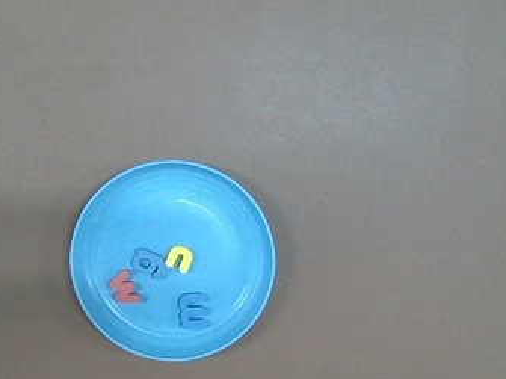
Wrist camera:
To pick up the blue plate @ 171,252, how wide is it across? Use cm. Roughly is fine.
20 centimetres
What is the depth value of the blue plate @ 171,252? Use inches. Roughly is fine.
23 inches
